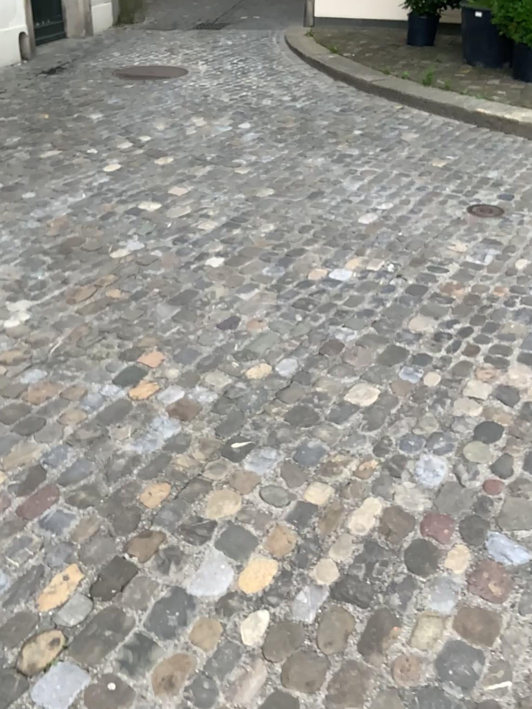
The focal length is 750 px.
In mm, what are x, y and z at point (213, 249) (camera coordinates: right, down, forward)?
(-238, -478, 3404)

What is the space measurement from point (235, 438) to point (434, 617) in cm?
78

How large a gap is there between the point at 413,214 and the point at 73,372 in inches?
81.3

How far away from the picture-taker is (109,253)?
3.35m

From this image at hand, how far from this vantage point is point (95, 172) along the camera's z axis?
4.32 m

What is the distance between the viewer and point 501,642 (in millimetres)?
1668

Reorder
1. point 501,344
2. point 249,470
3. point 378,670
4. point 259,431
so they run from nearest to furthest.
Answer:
point 378,670
point 249,470
point 259,431
point 501,344

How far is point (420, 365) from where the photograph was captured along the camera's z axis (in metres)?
2.62

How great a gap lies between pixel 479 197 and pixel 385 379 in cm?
194

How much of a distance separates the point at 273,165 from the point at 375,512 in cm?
291

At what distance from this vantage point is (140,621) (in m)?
1.69

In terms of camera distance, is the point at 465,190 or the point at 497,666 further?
the point at 465,190

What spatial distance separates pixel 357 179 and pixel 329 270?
4.01 ft

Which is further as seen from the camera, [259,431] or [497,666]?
[259,431]

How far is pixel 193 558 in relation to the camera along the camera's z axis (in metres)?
1.85

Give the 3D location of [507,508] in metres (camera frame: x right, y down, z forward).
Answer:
(0.64, 0.41, 2.02)

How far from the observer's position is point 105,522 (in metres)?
1.94

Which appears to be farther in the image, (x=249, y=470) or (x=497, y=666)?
(x=249, y=470)

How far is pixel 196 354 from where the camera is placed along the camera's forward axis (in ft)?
8.63

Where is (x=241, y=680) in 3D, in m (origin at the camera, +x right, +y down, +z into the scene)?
(-0.05, 0.67, 1.57)

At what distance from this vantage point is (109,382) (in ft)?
8.10

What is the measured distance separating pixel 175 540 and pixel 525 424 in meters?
1.15

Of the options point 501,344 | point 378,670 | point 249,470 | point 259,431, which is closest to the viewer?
point 378,670
